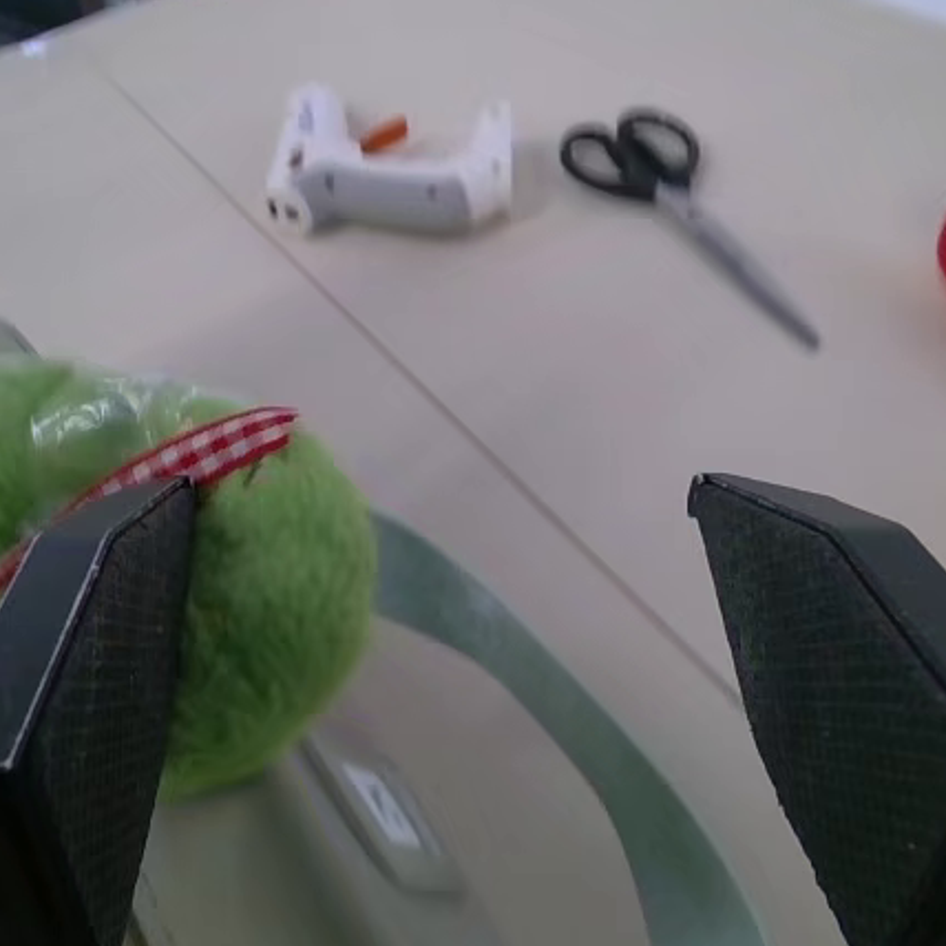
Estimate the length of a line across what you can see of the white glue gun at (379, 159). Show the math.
Real size ≈ 12.4 cm
Edge pixels: (275, 159), (511, 159)
Size in the image = 511 - 275 = 236 px
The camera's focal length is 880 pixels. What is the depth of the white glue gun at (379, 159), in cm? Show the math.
Depth = focal length * real size / size in the image = 880 * 12.4 / 236 = 46.2 cm
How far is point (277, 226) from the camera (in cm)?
45.9
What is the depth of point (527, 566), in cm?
30.2
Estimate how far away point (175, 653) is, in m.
0.096
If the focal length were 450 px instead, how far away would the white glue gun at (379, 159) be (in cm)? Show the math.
Depth = focal length * real size / size in the image = 450 * 12.4 / 236 = 23.6 cm
